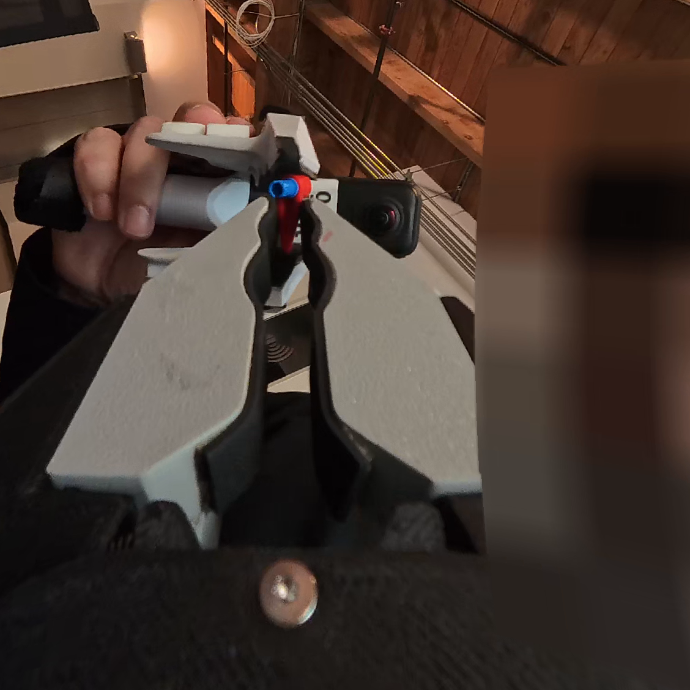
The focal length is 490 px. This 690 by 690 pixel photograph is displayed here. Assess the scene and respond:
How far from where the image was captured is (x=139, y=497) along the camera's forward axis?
6.5 cm

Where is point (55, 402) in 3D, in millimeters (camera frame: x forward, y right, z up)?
(73, -44, -8)

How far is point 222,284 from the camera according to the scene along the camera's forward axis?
0.311ft

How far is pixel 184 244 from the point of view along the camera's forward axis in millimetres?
241

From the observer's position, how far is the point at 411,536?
0.211ft

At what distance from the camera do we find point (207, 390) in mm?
77

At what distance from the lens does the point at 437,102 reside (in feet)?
10.609

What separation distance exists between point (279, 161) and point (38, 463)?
0.104 meters

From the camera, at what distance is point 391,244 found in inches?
10.96

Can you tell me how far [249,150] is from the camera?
16.1 cm

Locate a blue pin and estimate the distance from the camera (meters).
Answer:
[279, 187], 0.126 meters

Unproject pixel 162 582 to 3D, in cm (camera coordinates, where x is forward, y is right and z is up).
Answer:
(5.4, -1.9, -2.3)

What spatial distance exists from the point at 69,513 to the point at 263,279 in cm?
6.0
